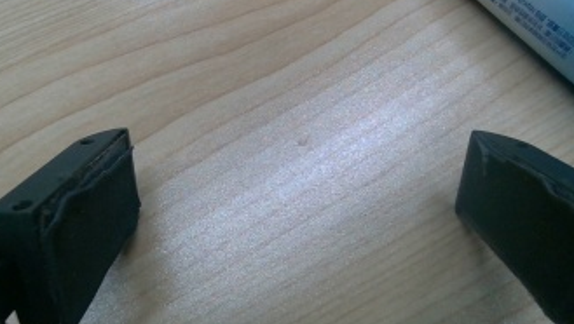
As far as I can tell, pixel <391, 298> is ten centimetres from the camera.
From the viewpoint of this photo, pixel <471, 269> is ten centimetres away.
The vector from pixel <538, 176> to pixel <391, 298> has a length of five centimetres.
The estimated depth of pixel <351, 216> from the camera is ten centimetres.
The scene depth at pixel <391, 161> is eleven centimetres.
Straight-line distance, pixel <471, 269> to pixel <14, 201>: ten centimetres.
The camera sees pixel <14, 201> at a depth of six centimetres.
From the lens, pixel <156, 74> is about twelve centimetres away.
